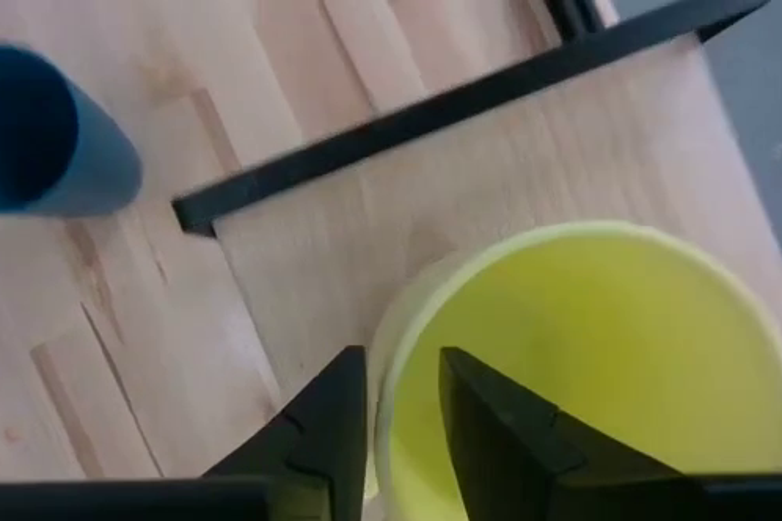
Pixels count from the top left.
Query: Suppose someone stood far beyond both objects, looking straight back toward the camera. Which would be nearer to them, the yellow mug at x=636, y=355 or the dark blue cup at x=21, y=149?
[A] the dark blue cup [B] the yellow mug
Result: [A] the dark blue cup
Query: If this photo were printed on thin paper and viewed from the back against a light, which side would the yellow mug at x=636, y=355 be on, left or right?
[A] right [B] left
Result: [B] left
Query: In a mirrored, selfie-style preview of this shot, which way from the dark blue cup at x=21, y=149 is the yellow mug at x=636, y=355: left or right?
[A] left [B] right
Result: [A] left
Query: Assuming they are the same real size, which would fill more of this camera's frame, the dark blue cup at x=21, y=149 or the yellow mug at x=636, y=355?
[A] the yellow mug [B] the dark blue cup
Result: [A] the yellow mug
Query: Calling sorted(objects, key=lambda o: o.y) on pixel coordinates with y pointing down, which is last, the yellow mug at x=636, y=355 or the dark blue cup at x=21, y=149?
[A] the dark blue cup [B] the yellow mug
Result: [B] the yellow mug
